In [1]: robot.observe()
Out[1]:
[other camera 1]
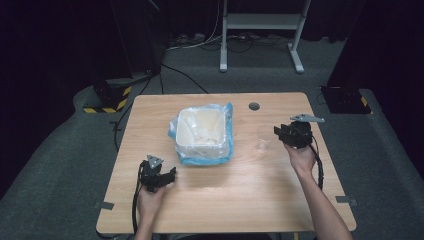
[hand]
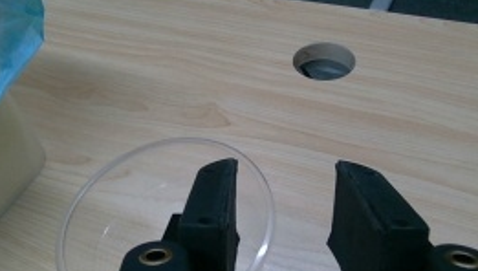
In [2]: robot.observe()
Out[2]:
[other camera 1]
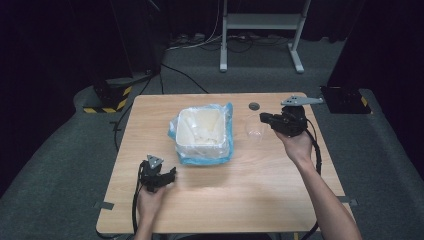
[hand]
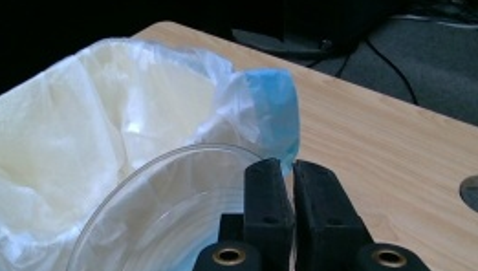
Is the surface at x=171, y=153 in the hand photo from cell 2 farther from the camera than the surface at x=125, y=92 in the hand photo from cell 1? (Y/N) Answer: N
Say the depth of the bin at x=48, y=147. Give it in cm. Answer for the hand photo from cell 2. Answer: 31.6 centimetres
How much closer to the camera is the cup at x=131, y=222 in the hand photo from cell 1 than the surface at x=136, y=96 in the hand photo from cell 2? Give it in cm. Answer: 10.8 centimetres
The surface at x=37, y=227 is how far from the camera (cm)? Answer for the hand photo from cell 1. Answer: 24.0 centimetres
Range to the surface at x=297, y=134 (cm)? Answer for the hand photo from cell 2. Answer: 25.9 centimetres
